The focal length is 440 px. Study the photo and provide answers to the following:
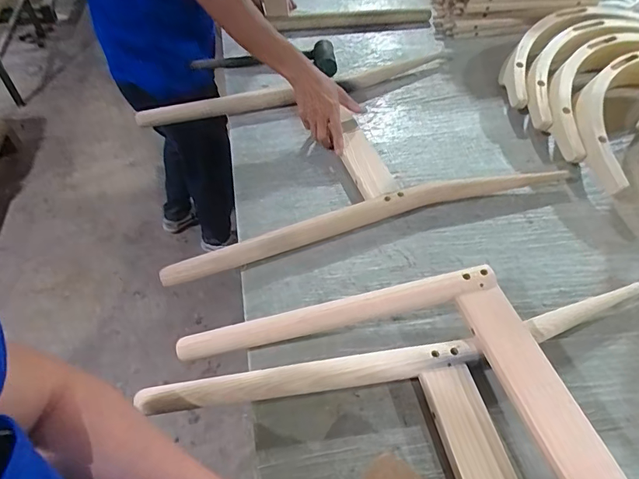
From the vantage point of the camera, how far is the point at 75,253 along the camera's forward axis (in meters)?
1.607

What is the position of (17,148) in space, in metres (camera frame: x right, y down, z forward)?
(-1.155, -0.349, 1.678)

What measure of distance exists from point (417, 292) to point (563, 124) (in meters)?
0.487

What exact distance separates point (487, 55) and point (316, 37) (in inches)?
16.04

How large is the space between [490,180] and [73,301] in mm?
1363

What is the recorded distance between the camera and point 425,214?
730mm

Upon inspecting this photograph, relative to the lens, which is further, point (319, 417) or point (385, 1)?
point (385, 1)

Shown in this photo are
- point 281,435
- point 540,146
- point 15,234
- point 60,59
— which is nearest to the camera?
point 281,435

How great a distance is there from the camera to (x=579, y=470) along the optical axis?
0.445m

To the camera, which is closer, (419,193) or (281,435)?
(281,435)

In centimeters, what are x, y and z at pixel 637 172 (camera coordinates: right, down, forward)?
(57.0, -12.1, 78.8)

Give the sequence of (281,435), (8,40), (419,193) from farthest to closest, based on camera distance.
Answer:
1. (8,40)
2. (419,193)
3. (281,435)

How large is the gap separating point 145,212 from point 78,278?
0.351 meters

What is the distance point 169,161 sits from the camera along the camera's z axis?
1416 mm

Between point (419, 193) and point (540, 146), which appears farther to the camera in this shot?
point (540, 146)

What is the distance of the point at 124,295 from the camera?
146.1 cm

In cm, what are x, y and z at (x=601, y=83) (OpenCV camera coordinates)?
(53.5, -29.6, 83.4)

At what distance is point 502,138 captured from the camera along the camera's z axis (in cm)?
86.1

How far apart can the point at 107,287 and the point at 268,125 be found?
0.952 m

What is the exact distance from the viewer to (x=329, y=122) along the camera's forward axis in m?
0.803

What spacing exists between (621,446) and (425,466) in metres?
0.233

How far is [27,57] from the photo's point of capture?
5.845 ft

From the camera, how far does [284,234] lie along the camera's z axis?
0.653 m
